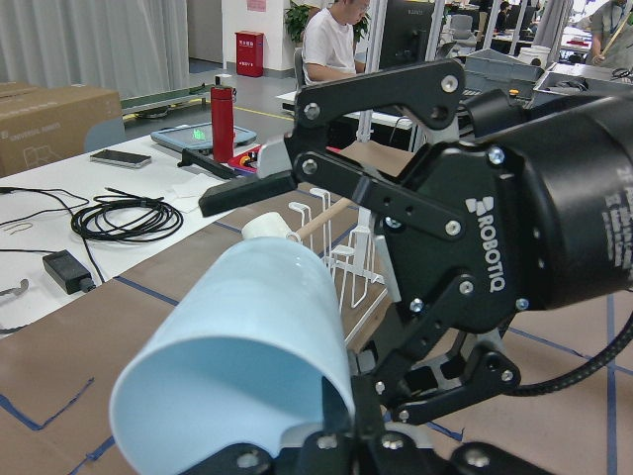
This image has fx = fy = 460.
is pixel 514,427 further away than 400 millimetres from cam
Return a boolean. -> True
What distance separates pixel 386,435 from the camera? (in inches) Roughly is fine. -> 5
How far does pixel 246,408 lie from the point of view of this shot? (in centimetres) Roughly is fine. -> 17
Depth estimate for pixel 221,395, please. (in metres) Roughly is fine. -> 0.17
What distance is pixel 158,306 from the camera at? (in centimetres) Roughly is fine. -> 68
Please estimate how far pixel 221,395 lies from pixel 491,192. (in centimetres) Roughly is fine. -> 13
